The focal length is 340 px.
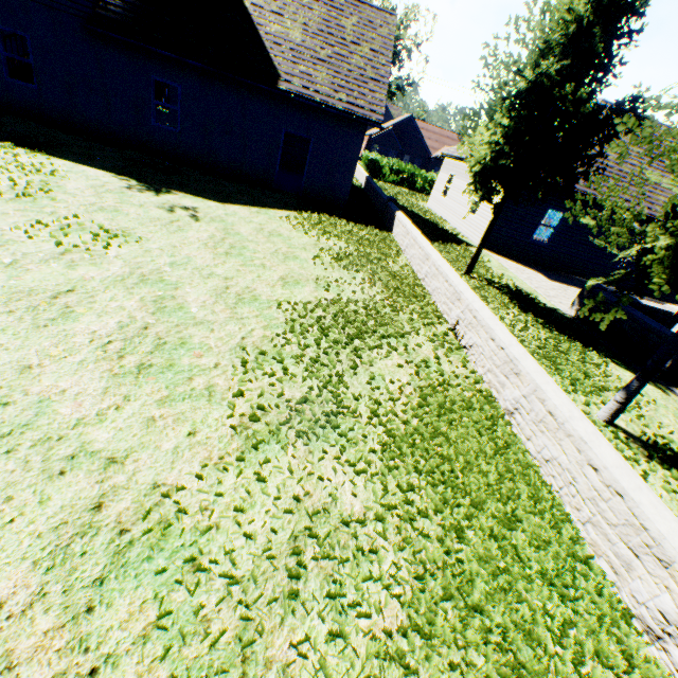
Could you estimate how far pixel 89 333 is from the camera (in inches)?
159

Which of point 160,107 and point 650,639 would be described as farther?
point 160,107

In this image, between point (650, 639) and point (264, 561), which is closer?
point (264, 561)

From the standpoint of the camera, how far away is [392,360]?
5.43 metres

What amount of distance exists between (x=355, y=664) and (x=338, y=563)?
0.58 m

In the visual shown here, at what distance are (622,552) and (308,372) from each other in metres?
3.64

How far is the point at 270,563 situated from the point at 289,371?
2.32m

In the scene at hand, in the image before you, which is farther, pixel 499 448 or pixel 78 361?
pixel 499 448

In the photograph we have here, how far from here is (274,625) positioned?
2230 mm

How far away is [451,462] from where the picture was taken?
3.86 meters

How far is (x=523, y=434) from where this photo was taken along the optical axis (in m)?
4.54

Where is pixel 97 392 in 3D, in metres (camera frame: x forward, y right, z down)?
(3.36, -2.39, 0.53)

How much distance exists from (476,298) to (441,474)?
4.00 m

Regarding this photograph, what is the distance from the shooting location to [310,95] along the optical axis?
12.8 m

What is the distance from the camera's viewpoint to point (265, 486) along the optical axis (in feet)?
9.93

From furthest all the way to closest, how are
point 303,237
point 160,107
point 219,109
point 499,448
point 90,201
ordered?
point 160,107 > point 219,109 > point 303,237 > point 90,201 > point 499,448

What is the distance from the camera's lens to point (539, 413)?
14.3ft

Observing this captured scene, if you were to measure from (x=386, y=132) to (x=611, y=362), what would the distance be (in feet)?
177

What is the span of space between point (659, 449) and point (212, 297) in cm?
751

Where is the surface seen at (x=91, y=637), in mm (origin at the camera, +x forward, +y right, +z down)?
(1955, -1427, 1720)

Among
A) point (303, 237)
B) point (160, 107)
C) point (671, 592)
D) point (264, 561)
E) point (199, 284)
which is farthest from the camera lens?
point (160, 107)

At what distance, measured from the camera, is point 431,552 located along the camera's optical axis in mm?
2928

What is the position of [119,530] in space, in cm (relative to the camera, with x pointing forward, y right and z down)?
(244, -158, 137)
